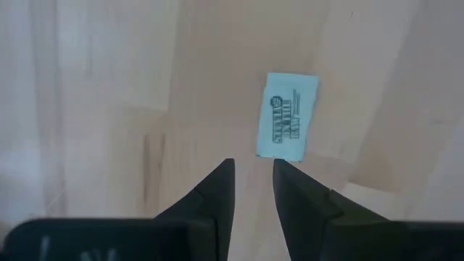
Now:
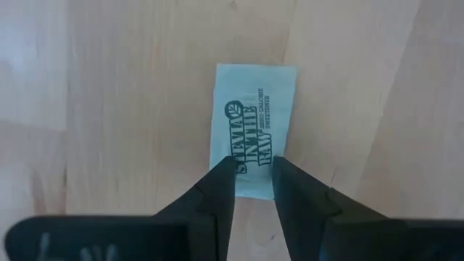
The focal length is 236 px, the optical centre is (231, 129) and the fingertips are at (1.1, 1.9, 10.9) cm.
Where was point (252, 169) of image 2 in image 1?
[285, 140]
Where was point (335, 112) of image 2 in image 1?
[342, 106]
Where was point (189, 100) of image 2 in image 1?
[248, 95]
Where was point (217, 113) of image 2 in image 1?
[265, 104]
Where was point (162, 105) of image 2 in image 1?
[230, 98]
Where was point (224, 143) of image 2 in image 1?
[268, 123]
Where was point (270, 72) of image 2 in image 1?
[300, 79]
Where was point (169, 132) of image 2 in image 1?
[233, 115]
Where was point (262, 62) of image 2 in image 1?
[296, 72]
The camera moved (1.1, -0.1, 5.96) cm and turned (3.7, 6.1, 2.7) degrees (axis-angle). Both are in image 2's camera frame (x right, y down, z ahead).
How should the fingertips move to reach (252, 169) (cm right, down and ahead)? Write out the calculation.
In image 1: (285, 140)
Lens distortion: small
Without the rotation = (285, 140) rotated by (-3.7, -6.1, -2.7) degrees = (260, 153)
Parallax in y = 153 - 169 = -16 px
Pixels from centre = 153 - 129 = 24 px
Depth = (focal length × move down - pixels from centre × move ahead) / parallax = (236 × (-0.1) - 24 × 5.96) / (-16) = (-23.6 - 143.04) / (-16) = -166.64 / (-16) = 10.4 cm
Right of the camera = (x - centre x) × depth / focal length = (252 - 231) × 10.4 / 236 = 0.9 cm
Down from the camera = (y - centre y) × depth / focal length = (169 - 129) × 10.4 / 236 = 1.8 cm
From the fingertips = (right, down, depth) - fingertips = (0.9, 1.8, 10.4) - (1.1, 1.9, 10.9) = (-0.2, -0.1, -0.5) cm
Would closing now pinch that exact spot? yes
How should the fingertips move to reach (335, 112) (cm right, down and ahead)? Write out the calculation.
In image 1: (342, 106)
Lens distortion: small, but there's too little parallax to triangulate reliably
Estimated depth ≈ 10.1 cm
Right of the camera = (x - centre x) × depth / focal length = (335 - 231) × 10.1 / 236 = 4.5 cm
Down from the camera = (y - centre y) × depth / focal length = (112 - 129) × 10.1 / 236 = -0.7 cm
From the fingertips = (right, down, depth) - fingertips = (4.5, -0.7, 10.1) - (1.1, 1.9, 10.9) = (3.4, -2.6, -0.8) cm
Would closing now pinch that exact spot? no
